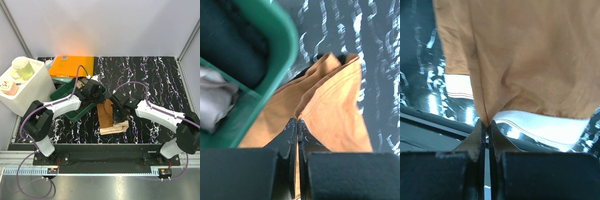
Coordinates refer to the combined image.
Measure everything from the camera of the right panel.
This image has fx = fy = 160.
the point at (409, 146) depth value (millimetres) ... 341
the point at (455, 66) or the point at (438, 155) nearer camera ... point at (438, 155)
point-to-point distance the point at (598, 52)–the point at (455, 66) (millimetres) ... 159
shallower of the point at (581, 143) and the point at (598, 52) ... point at (598, 52)
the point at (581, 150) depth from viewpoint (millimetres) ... 249
